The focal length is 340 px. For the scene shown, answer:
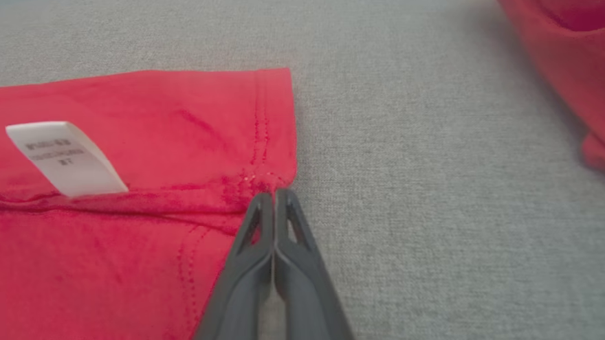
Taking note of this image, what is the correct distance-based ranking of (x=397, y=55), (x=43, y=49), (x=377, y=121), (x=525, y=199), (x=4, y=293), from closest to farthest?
(x=4, y=293), (x=525, y=199), (x=377, y=121), (x=397, y=55), (x=43, y=49)

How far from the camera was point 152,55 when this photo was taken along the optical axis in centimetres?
22.3

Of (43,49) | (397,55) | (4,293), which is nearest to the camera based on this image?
(4,293)

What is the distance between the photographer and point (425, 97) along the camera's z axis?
0.17 m

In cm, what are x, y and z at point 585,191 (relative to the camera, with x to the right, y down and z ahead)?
(11.0, 0.8, 14.0)

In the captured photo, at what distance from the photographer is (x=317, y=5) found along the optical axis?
24.9 cm

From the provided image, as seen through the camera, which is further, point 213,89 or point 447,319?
point 213,89

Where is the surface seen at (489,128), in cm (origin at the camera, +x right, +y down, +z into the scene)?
(8.4, -1.9, 16.1)

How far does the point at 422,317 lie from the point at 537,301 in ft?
0.13

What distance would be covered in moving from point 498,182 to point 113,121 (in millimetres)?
172

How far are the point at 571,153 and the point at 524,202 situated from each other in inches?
1.41

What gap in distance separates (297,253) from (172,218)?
65 millimetres

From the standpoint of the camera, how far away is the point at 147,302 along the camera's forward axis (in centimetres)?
10.6

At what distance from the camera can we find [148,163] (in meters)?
0.14

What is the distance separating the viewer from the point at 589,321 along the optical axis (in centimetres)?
11.2

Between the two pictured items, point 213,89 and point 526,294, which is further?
point 213,89

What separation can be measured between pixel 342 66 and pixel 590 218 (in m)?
0.13

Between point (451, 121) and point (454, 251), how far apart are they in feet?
0.21

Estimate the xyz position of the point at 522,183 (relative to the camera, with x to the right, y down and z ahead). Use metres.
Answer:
(0.087, 0.006, 0.143)

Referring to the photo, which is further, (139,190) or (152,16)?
(152,16)

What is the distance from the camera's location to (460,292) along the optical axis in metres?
0.12

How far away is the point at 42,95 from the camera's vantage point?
176mm

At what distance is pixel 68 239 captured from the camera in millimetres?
118
